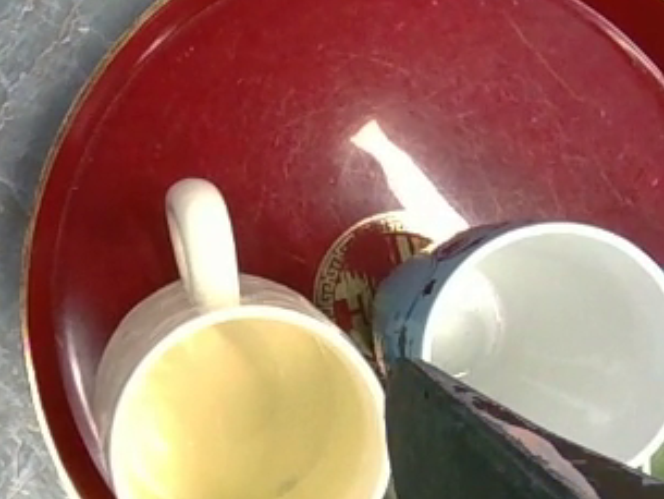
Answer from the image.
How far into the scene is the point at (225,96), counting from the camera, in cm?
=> 37.7 centimetres.
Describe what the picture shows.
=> A cream cup with a handle and a blue-patterned cup with a white inside sit on a round, shiny red tray with a gold design in the middle, with a dark gripper finger in front and a grey surface at the left.
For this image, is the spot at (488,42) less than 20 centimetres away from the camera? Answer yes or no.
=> No.
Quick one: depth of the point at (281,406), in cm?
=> 38.1 centimetres.
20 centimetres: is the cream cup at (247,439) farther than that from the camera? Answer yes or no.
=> Yes.
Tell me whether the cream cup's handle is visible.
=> Yes, the cream cup's handle is visible.
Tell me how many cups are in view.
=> There are two cups in view.
